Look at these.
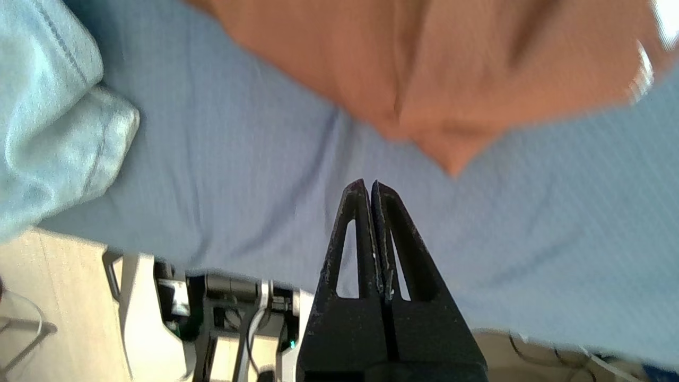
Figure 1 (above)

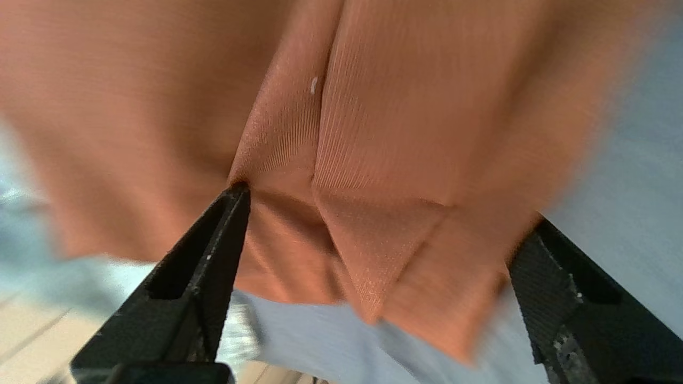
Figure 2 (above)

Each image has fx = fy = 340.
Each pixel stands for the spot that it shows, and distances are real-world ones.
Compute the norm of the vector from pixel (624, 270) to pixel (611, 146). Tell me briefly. Around 4.9 centimeters, point to point.
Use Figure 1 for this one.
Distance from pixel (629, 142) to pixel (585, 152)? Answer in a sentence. It's about 2.6 centimeters.
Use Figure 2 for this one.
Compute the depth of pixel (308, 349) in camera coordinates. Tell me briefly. Looks like 30.4 centimeters.
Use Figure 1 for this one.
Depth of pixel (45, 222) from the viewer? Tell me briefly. Looks like 28.9 centimeters.
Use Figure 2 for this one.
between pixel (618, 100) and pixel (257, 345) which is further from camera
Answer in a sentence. Pixel (257, 345) is further.
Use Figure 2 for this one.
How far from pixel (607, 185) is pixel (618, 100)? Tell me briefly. Looks like 2.8 centimeters.
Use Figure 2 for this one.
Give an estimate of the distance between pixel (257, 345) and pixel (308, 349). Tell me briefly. Roughly 7.0 centimeters in a straight line.
